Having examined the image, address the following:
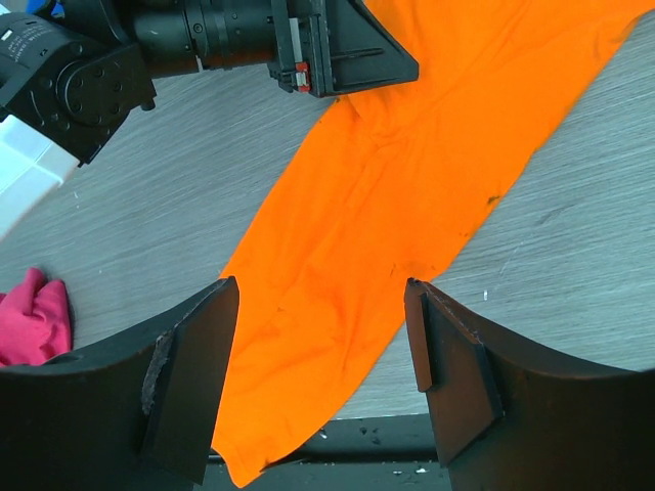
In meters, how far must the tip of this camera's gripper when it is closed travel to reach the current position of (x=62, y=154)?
0.189

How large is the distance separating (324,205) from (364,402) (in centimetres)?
19.5

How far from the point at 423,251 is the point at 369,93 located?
15.4 centimetres

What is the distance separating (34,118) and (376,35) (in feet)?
0.713

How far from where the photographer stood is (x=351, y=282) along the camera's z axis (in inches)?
15.10

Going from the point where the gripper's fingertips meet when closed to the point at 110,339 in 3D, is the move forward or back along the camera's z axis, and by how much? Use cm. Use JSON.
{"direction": "back", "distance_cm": 5.8}

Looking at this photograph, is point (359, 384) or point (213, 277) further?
point (213, 277)

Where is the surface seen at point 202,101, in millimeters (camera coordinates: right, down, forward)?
(-149, -168, 469)

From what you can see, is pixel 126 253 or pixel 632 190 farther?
pixel 126 253

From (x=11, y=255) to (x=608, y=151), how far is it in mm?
789

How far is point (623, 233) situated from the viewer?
301 mm

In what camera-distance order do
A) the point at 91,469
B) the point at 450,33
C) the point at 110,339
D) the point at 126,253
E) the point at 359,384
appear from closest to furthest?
the point at 91,469 → the point at 110,339 → the point at 450,33 → the point at 359,384 → the point at 126,253

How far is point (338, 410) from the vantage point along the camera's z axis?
39.5 cm

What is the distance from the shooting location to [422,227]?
0.360m

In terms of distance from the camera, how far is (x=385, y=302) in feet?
1.224

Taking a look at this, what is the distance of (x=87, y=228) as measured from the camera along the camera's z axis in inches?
21.73

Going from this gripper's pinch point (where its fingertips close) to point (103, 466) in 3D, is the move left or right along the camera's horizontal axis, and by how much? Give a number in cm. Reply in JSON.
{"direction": "left", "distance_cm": 3.6}

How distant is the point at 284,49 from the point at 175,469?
0.256 metres

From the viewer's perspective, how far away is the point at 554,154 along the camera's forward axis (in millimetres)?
320

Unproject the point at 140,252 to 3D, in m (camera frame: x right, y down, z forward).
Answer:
(-0.240, 0.009, 0.509)

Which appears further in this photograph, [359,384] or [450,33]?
[359,384]

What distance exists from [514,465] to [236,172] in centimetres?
41.8

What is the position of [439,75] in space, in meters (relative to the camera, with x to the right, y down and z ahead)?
(0.097, -0.148, 0.348)

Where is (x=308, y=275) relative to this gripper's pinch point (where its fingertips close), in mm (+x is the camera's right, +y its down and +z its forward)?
(-18, 13, 250)

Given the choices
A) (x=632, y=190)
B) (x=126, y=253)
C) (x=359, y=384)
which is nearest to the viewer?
(x=632, y=190)

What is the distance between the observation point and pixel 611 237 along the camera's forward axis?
304 mm

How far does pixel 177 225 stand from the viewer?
1.588 ft
